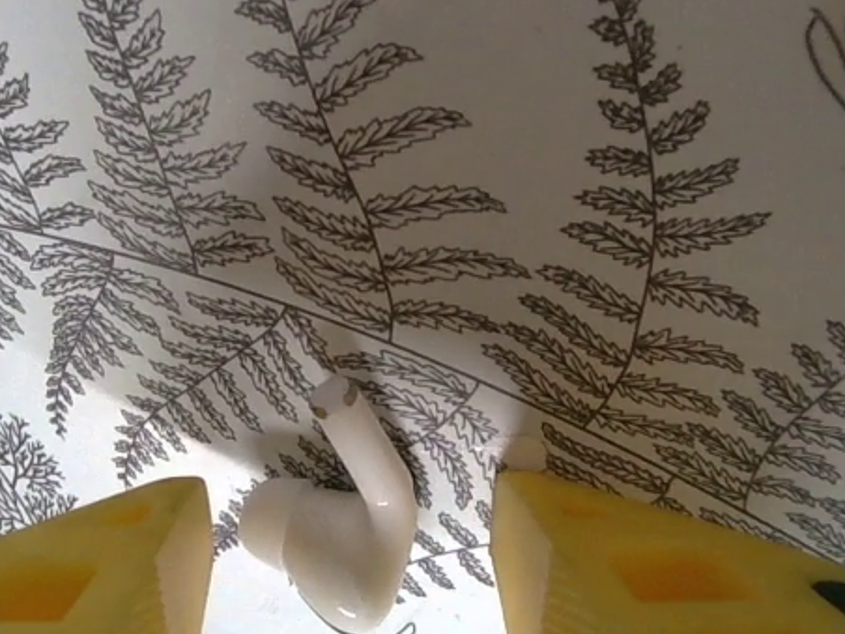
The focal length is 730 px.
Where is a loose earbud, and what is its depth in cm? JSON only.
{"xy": [335, 528], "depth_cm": 9.1}
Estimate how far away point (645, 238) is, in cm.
7.3
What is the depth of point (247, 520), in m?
0.10
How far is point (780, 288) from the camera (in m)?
0.07
